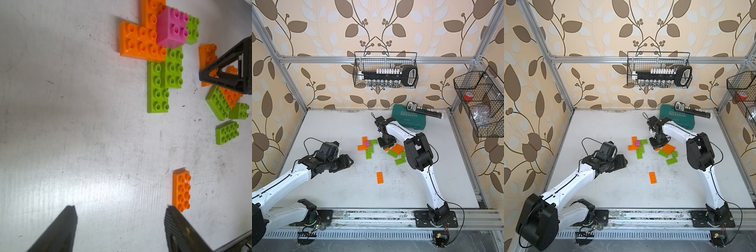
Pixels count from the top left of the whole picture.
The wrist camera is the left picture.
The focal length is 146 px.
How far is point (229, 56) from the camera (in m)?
0.22
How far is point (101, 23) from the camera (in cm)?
16.8
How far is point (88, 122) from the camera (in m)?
0.17
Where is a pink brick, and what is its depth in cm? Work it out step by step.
Position in the image: (172, 27)
Edge pixels: (156, 27), (187, 28)
Apparent span = √((187 − 156)² + (28 − 27)²) = 31 px
Actual span ≈ 3.5 cm
Depth = focal length × actual span ÷ apparent span = 146 × 3.5 ÷ 31 = 16.5 cm
